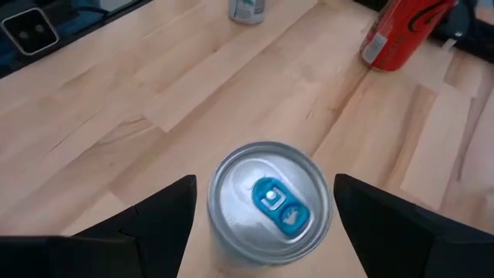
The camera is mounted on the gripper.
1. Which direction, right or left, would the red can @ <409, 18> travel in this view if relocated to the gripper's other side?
left
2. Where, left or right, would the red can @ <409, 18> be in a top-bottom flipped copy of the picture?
right
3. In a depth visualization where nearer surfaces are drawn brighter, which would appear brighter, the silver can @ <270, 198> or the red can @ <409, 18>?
the silver can
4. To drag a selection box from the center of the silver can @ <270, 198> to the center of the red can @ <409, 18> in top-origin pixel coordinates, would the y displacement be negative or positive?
negative
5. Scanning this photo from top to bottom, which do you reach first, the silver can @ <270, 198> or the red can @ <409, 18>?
the red can
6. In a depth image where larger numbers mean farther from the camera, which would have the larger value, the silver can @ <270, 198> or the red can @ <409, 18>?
the red can
